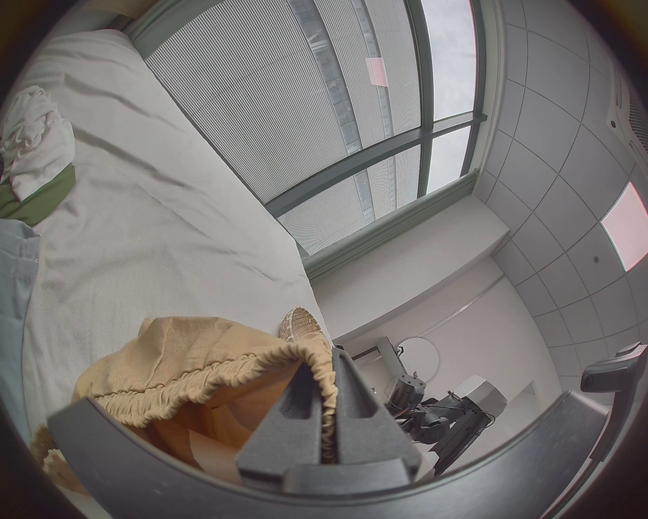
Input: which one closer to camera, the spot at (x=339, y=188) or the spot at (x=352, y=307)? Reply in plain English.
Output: Comparing the spot at (x=339, y=188) and the spot at (x=352, y=307), the smaller distance from the camera belongs to the spot at (x=339, y=188).
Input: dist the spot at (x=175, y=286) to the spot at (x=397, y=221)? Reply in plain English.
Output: In the real scene, the spot at (x=175, y=286) and the spot at (x=397, y=221) are separated by 2.1 m, point to point.
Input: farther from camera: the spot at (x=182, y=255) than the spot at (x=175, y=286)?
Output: yes
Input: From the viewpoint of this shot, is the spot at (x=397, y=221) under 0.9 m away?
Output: no
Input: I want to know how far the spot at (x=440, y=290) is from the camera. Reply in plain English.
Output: The spot at (x=440, y=290) appears at a camera distance of 2.2 m.
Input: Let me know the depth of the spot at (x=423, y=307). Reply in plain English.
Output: The distance from the camera to the spot at (x=423, y=307) is 2.3 m.
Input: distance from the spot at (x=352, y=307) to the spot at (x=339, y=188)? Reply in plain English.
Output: A straight line from the spot at (x=352, y=307) to the spot at (x=339, y=188) would be 1.3 m long.
